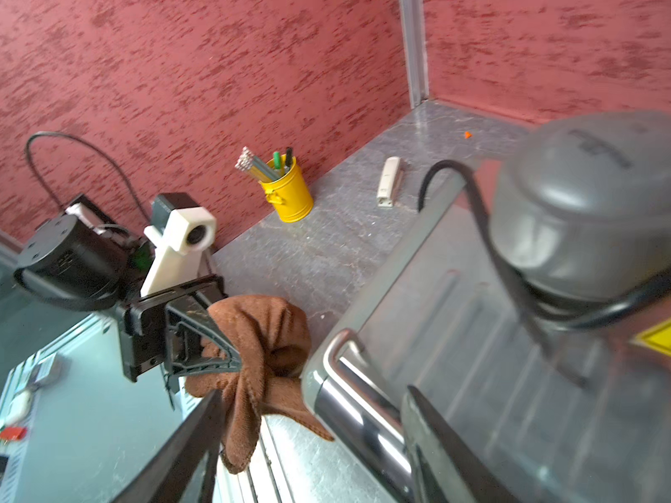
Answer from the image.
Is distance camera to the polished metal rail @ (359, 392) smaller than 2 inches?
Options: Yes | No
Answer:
No
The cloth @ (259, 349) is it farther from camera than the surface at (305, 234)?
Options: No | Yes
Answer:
No
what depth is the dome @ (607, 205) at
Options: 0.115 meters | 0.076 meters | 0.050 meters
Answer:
0.115 meters
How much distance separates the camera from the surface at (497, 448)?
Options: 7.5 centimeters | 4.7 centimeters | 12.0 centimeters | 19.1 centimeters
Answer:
12.0 centimeters
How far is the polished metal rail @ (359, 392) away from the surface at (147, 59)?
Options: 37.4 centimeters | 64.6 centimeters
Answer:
64.6 centimeters
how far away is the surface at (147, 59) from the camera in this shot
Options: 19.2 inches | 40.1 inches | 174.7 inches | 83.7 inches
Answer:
19.2 inches
